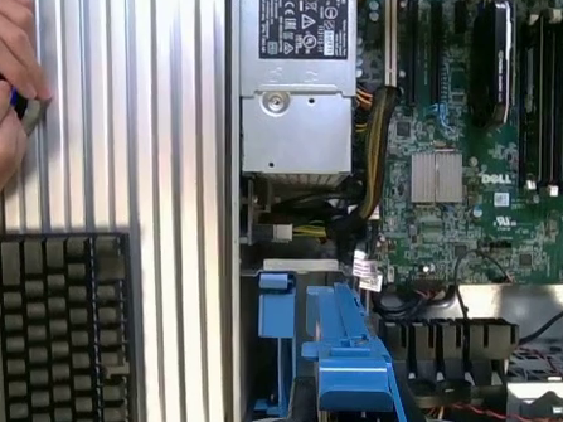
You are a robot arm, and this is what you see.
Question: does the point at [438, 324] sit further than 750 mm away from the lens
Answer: nope

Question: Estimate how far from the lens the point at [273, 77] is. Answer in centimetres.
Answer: Roughly 28.8 cm.

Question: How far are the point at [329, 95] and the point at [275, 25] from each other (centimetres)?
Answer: Straight line: 5.0 cm.

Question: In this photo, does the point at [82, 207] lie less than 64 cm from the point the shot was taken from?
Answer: yep

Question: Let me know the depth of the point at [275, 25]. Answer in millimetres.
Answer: Looks like 288 mm.

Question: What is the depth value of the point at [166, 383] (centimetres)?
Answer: Looks like 46.2 cm.

